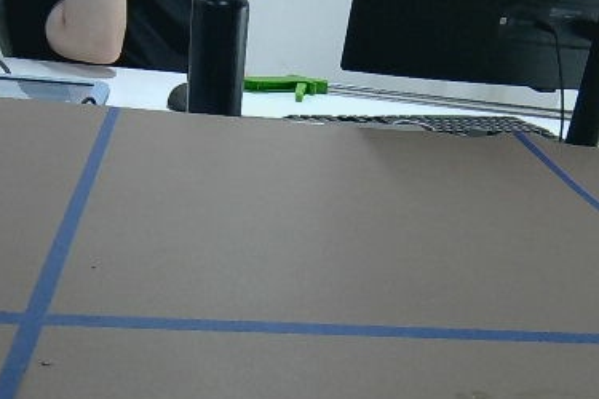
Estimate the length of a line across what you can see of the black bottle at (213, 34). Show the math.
Physical span ≈ 6.6 cm
Endpoints: (191, 33), (245, 37)
Apparent span = √((245 − 191)² + (37 − 33)²) = 54 px
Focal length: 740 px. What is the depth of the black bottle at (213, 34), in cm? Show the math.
Distance from the camera = focal length × physical span / apparent span = 740 × 6.6 / 54 = 90.4 cm
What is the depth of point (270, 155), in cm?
61.3
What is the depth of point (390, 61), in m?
0.816
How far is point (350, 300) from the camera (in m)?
0.395
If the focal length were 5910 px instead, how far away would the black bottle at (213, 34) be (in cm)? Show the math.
Distance from the camera = focal length × physical span / apparent span = 5910 × 6.6 / 54 = 722.3 cm
